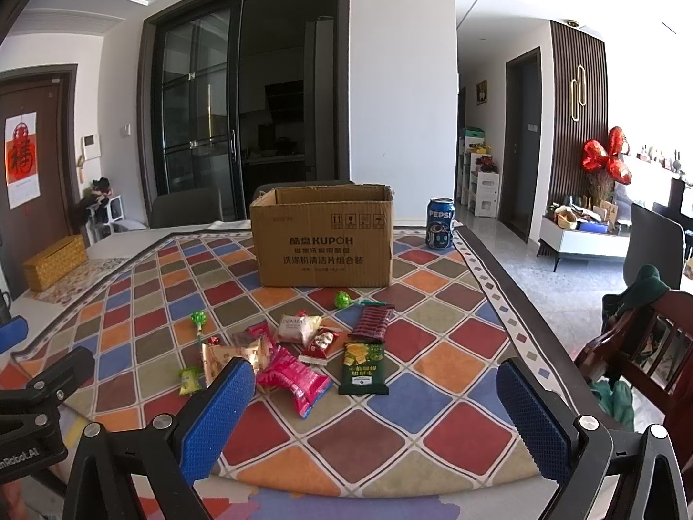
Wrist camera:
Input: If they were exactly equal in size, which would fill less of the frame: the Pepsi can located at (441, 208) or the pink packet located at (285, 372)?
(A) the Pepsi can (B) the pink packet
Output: A
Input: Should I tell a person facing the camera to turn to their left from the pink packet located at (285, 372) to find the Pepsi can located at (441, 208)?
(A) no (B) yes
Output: B
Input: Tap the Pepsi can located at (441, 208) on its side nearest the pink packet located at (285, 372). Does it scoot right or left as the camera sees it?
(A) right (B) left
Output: A
